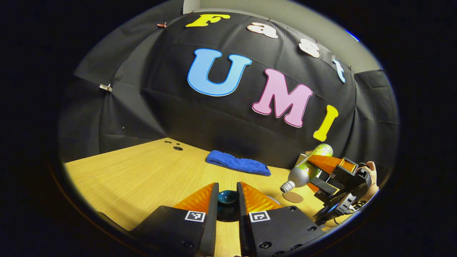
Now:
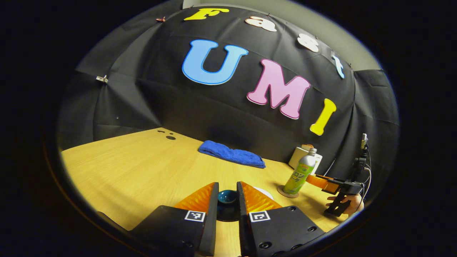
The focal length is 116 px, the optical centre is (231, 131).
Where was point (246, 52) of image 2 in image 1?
[250, 61]
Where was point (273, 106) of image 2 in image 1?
[277, 116]
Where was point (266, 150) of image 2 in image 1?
[271, 158]
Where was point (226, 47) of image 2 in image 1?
[230, 56]
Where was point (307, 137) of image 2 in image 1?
[311, 144]
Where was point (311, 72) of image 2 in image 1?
[313, 79]
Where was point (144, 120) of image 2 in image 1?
[150, 130]
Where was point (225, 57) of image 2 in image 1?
[229, 67]
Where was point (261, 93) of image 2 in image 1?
[266, 103]
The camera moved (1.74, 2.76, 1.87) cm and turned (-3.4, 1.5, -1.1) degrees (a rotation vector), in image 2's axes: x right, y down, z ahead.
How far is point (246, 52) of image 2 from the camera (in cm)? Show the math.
Match in image 1: (250, 61)
Lens distortion: too large to triangulate
Estimated depth ~ 53.9 cm
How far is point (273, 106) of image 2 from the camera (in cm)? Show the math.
Match in image 1: (277, 116)
Lens distortion: too large to triangulate
Estimated depth ~ 65.5 cm
